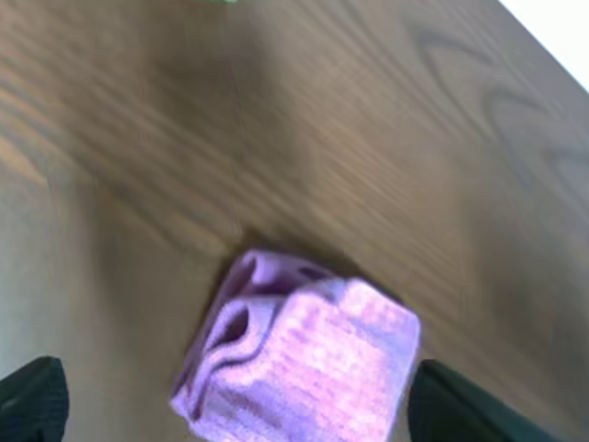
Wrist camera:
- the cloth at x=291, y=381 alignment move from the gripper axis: Right by 35 mm and down by 135 mm
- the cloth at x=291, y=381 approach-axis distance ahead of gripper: 133 mm
